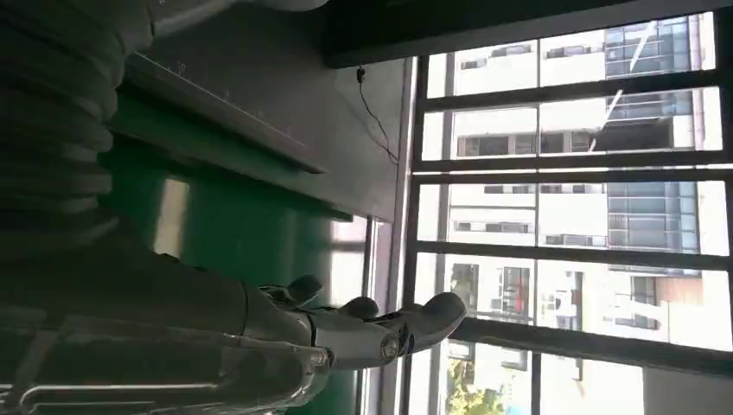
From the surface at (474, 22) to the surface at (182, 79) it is 316mm.
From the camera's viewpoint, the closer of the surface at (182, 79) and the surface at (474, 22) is the surface at (182, 79).
